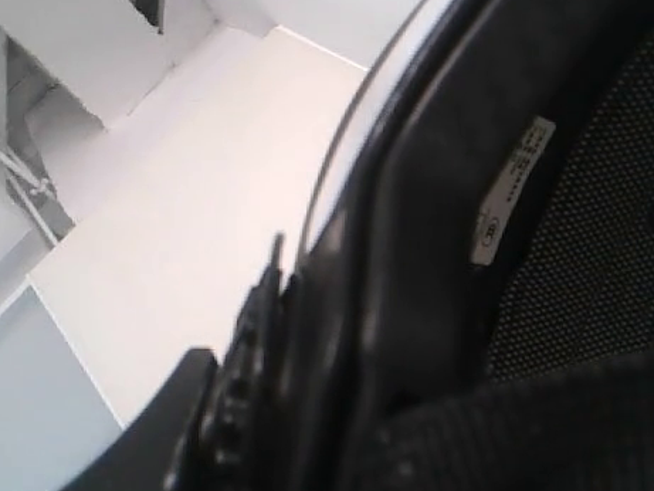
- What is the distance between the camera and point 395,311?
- 3.4in or so.
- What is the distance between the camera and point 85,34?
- 75.0in or so.
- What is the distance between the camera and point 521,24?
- 3.6in or so.
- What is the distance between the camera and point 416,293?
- 3.5in or so.
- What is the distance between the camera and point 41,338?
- 80.7in or so.
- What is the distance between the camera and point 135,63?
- 79.0in or so.
